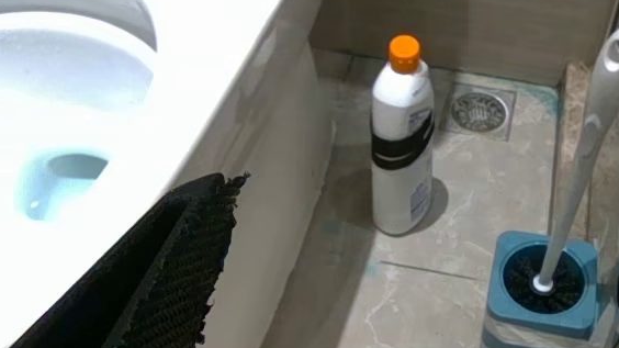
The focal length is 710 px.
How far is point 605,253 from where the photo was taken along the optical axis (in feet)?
1.948

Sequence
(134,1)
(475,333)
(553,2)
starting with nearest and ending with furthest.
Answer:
(134,1)
(475,333)
(553,2)

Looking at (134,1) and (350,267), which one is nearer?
(134,1)

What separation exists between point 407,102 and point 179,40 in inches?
11.00

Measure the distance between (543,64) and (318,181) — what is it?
0.378 metres

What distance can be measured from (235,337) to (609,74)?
1.508 feet

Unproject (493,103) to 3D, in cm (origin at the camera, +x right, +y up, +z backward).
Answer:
(27.4, 10.6, -102.8)

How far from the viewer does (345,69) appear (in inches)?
43.43

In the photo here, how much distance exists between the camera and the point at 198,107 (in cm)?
48.4

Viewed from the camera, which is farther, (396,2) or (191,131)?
(396,2)

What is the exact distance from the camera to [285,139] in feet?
2.505

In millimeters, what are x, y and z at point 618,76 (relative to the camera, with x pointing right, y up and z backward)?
(198, 64, -433)

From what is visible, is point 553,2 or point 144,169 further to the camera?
point 553,2

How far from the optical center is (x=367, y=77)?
3.564 ft

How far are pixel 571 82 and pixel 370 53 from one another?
0.307 metres

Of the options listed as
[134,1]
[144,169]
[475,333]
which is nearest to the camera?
[144,169]

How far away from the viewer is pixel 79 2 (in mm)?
629

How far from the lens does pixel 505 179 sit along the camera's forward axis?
0.933m

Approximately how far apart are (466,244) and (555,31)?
13.15 inches

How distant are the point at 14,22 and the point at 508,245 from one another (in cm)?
47.3

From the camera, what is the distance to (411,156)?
785 mm

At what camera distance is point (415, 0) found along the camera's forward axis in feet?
3.281

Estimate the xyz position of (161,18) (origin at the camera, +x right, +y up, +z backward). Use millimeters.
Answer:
(-100, 109, -537)
